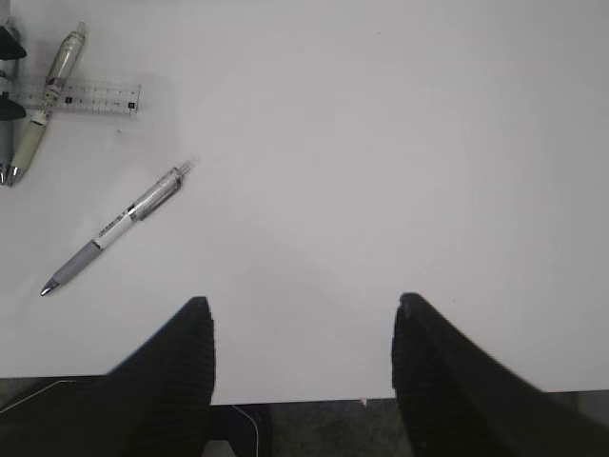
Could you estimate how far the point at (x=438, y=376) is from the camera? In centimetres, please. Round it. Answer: Maybe 9 cm.
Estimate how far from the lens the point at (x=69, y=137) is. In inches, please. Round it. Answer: Roughly 15 in.
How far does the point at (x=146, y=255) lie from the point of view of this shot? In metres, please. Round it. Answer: Close to 0.37 m.
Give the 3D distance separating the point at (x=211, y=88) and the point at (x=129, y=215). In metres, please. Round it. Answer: 0.13 m
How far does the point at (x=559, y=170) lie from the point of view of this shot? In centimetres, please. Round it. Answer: About 41 cm from the camera.
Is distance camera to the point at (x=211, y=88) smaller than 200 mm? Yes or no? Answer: No
